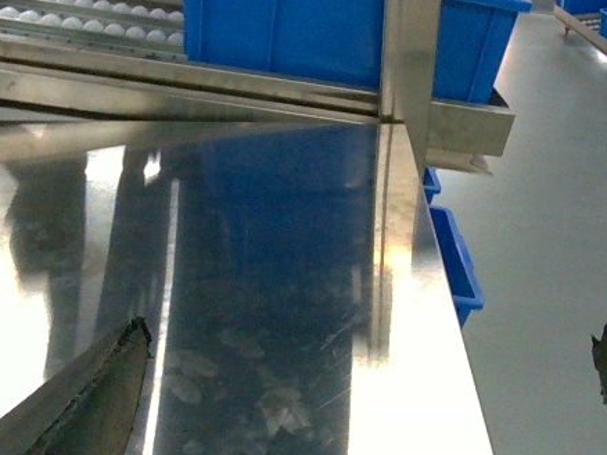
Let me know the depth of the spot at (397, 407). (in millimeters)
344 millimeters.
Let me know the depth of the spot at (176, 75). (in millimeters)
765 millimeters.
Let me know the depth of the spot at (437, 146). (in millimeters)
805 millimeters.
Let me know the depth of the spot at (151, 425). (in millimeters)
335 millimeters.
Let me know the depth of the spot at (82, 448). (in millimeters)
83 millimeters.
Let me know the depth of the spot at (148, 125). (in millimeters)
731 millimeters.
